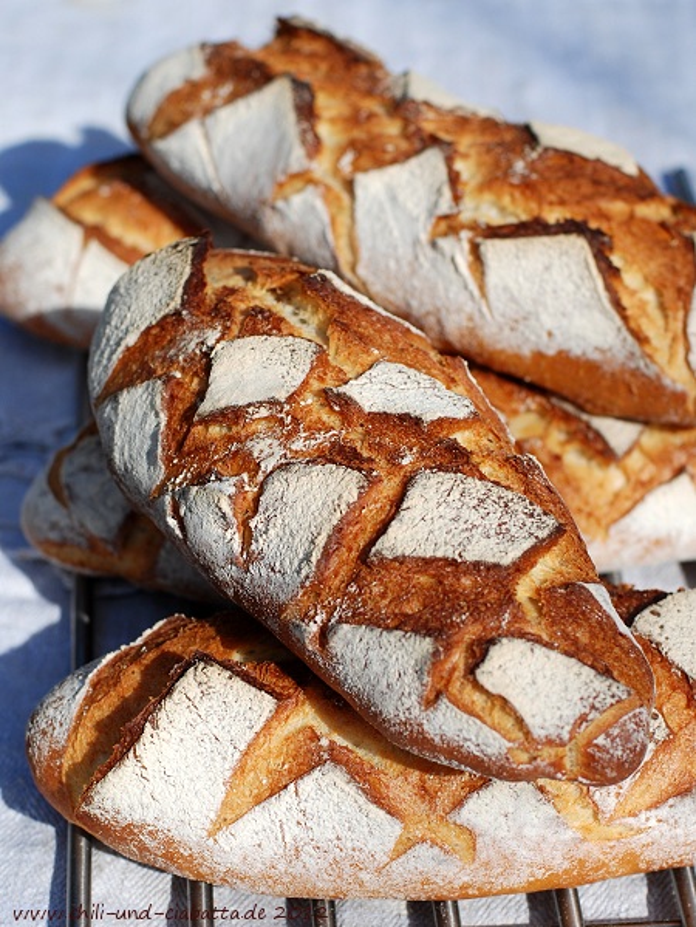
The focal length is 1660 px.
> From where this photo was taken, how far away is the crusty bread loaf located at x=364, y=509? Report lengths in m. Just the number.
0.488
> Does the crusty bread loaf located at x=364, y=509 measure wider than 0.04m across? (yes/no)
yes
